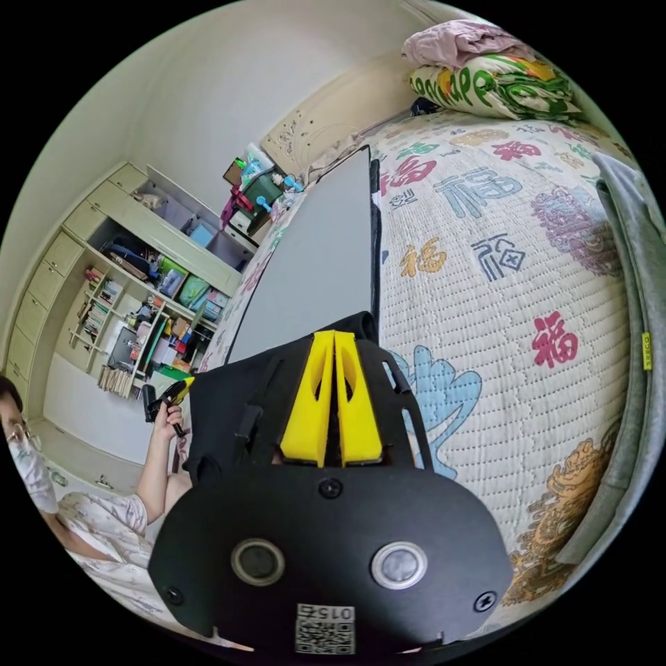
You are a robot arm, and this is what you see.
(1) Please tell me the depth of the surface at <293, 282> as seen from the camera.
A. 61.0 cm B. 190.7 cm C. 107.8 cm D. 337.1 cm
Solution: A
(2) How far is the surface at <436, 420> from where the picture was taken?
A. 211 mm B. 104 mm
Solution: A
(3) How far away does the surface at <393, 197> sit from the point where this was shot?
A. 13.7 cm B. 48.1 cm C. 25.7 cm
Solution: B
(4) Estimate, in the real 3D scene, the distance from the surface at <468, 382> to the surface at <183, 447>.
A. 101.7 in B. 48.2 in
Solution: B
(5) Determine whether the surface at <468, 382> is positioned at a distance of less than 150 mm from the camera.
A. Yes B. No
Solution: B
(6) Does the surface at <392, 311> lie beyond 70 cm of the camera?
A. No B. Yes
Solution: A
